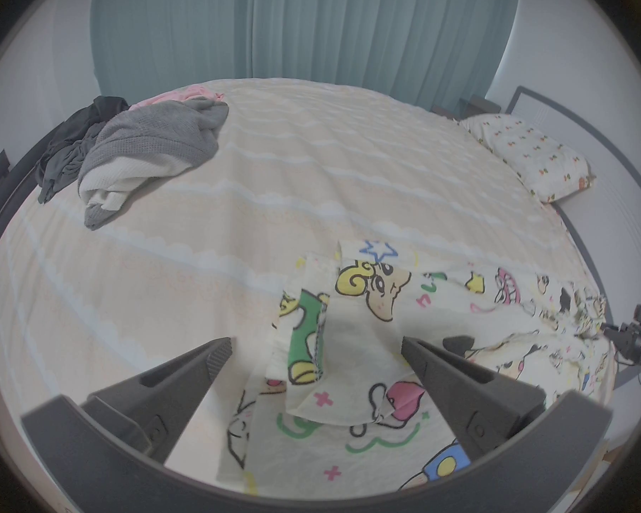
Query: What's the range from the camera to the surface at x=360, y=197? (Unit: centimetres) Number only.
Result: 18.0
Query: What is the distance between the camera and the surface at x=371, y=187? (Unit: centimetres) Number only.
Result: 19.4
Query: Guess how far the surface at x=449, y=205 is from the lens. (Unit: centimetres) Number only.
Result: 20.5
